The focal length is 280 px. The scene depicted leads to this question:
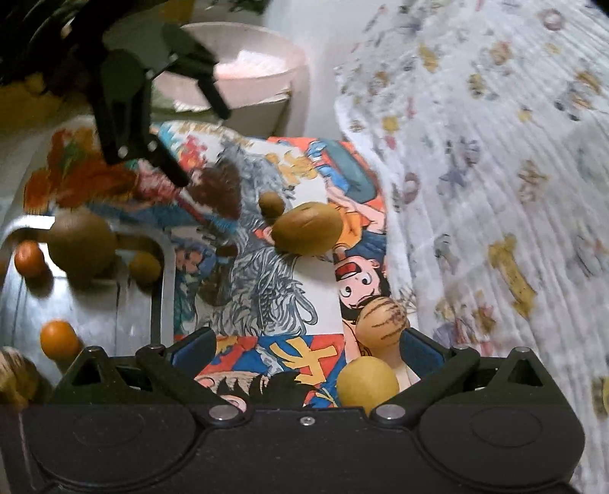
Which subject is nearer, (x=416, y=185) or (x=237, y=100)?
(x=416, y=185)

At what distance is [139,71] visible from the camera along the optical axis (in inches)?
5.89

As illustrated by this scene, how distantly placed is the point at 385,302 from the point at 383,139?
257 millimetres

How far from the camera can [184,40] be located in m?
0.190

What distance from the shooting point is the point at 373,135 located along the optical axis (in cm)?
40.7

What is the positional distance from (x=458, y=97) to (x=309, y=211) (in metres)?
0.223

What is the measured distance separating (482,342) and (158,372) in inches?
10.12

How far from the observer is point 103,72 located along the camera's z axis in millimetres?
121

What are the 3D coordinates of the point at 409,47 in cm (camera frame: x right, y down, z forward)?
(16.1, -34.0, 33.5)

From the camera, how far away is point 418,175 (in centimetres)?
31.7

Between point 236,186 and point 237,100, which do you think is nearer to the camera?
point 236,186

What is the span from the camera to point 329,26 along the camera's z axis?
65.3 centimetres

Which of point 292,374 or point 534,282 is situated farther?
point 292,374

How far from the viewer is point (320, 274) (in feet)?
1.006

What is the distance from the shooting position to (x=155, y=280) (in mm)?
228

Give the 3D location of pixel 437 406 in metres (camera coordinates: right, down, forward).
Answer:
(0.029, 0.032, 0.053)

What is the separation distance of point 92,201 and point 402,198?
365 mm
